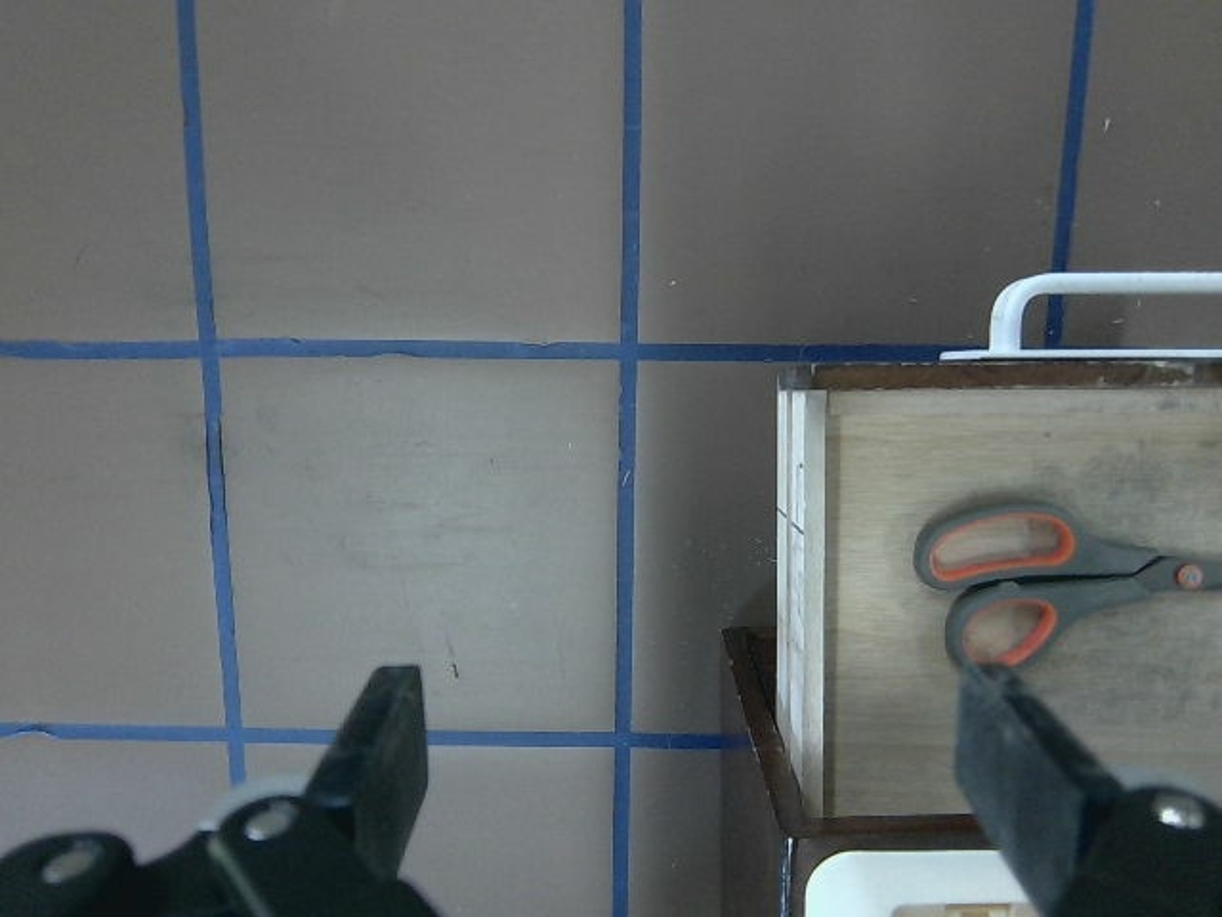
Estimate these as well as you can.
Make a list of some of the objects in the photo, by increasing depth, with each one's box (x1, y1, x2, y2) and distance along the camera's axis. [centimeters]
- white plastic tray: [806, 850, 1025, 917], 32.3 cm
- gray and orange scissors: [915, 502, 1222, 667], 38.9 cm
- wooden drawer box: [775, 361, 1222, 816], 40.4 cm

